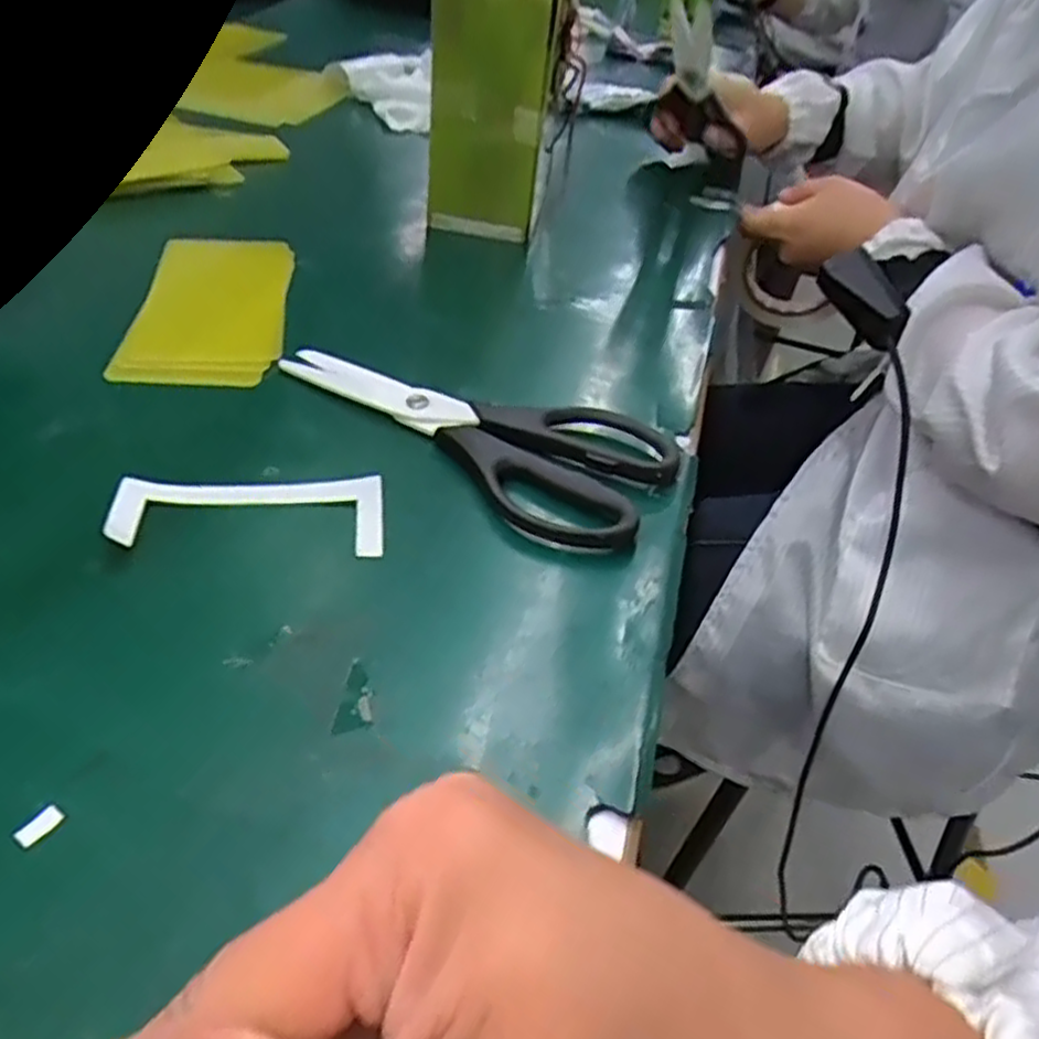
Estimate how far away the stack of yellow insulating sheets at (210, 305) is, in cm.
41.1
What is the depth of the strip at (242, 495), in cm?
29.8
